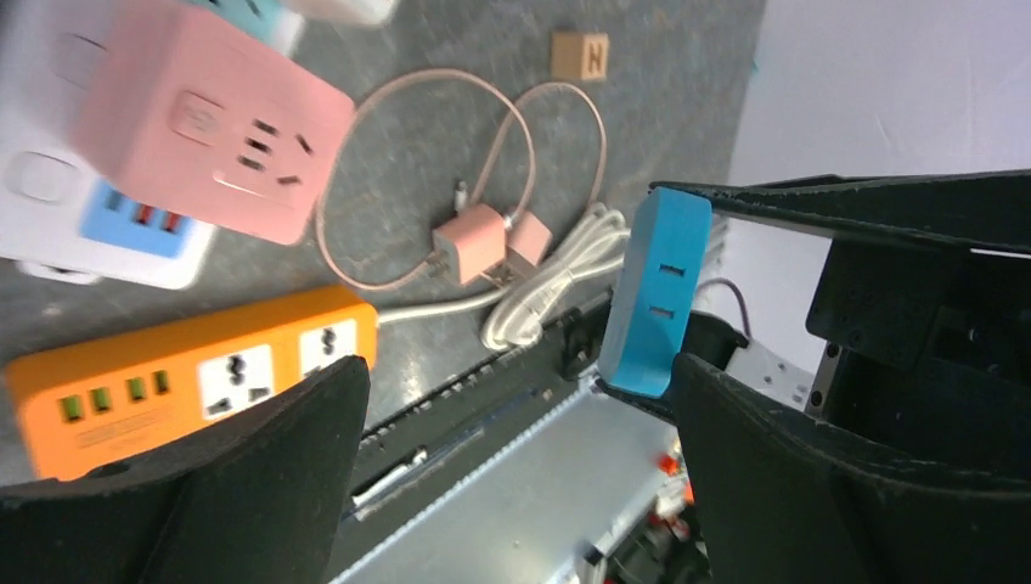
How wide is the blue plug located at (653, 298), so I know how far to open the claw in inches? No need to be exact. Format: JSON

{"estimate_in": 1}

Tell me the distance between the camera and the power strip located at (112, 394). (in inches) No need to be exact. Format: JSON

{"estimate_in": 9}

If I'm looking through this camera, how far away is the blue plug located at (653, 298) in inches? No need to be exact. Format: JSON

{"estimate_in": 6}

